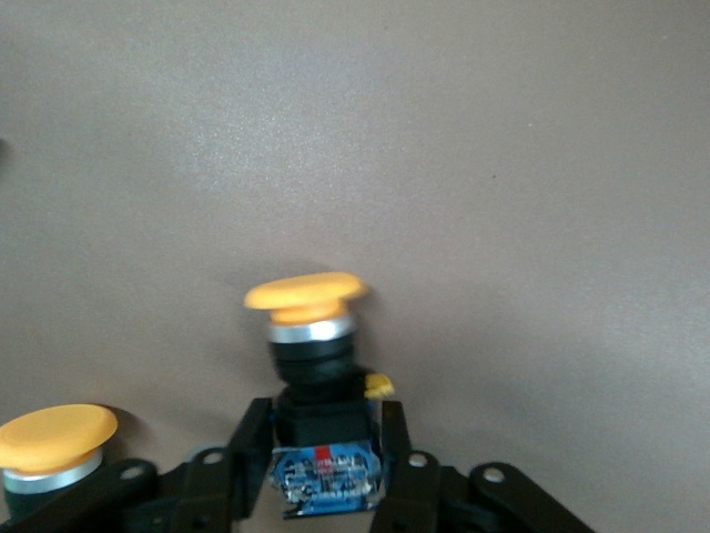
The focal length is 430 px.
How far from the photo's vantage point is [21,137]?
166 mm

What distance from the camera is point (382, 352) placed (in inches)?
6.46

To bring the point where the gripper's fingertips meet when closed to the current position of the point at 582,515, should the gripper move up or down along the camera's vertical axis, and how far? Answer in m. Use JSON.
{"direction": "down", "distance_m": 0.036}

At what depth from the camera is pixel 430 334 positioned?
163 millimetres

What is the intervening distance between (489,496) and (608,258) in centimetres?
10.3

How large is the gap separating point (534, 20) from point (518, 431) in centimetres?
15.4

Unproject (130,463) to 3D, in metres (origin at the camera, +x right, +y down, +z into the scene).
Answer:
(-0.060, 0.051, 0.112)

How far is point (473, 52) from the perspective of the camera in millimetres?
158

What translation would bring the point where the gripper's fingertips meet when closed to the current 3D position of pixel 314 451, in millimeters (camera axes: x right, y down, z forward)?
(-3, 0, -24)

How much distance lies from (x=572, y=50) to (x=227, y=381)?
0.180 metres

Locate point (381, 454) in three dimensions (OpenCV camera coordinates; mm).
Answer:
(8, 62, 143)

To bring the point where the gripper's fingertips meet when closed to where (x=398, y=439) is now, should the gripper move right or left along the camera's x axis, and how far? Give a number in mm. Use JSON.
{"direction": "right", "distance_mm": 23}

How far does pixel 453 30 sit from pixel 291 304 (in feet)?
0.382

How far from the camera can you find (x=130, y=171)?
165 mm

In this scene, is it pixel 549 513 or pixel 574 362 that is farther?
pixel 574 362

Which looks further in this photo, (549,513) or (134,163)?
(134,163)

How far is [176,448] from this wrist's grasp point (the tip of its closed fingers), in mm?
62

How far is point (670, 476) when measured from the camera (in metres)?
0.162

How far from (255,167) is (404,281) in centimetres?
7.1

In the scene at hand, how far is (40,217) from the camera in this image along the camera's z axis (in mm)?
167

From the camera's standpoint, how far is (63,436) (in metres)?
0.146

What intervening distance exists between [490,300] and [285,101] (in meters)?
0.108

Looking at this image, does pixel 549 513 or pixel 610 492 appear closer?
pixel 549 513

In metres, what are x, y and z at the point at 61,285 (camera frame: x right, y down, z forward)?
(-0.117, 0.007, 0.168)

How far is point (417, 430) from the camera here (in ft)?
0.541
